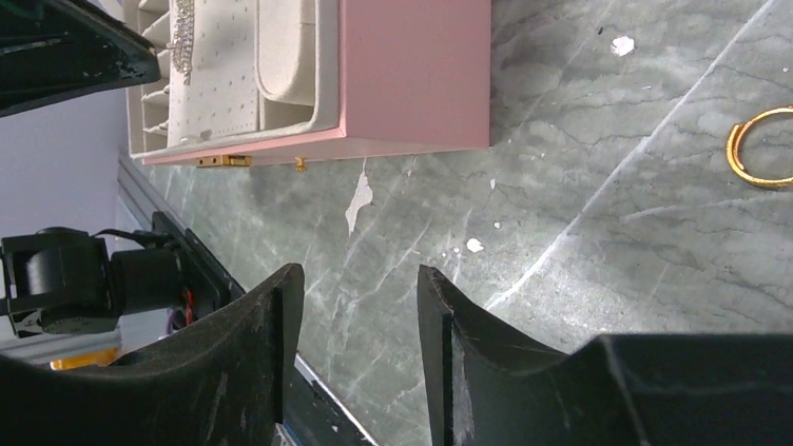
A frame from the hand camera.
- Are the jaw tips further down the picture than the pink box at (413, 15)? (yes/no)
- Yes.
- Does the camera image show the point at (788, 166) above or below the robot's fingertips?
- In the camera image, the point at (788, 166) is above the robot's fingertips.
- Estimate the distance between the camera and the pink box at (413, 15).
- The pink box sits about 0.158 metres away.
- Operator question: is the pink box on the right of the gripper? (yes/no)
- yes
